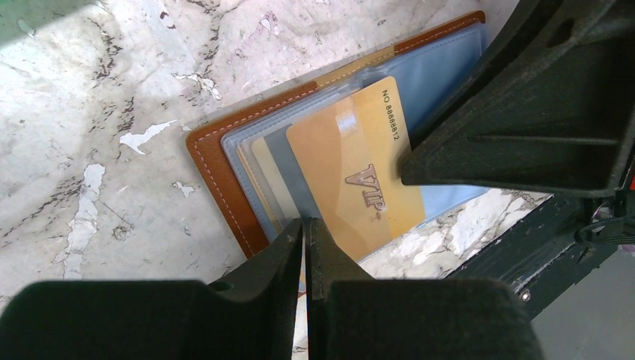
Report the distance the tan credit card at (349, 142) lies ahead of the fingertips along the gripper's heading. 2.5 centimetres.
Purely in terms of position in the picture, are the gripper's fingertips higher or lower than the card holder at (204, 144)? Lower.
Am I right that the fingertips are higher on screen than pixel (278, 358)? Yes.
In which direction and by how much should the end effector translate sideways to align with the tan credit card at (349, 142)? Right 2.0 centimetres.
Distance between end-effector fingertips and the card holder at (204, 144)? 5.6 centimetres.
